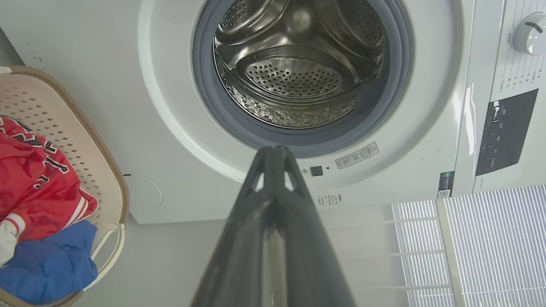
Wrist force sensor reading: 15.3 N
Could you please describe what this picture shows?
A gripper points towards an open front-loading washing machine, with a basket of clothes off to the left.

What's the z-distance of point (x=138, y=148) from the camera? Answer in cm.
56.1 cm

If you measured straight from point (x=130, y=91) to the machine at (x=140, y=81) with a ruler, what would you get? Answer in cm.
3.0 cm

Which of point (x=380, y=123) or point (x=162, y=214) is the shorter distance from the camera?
Point (x=380, y=123)

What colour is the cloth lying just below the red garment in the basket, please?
Blue

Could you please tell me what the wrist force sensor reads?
The wrist force sensor reads 15.3 N.

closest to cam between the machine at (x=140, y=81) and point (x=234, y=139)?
The machine at (x=140, y=81)

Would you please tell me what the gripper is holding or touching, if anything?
Nothing that can be seen

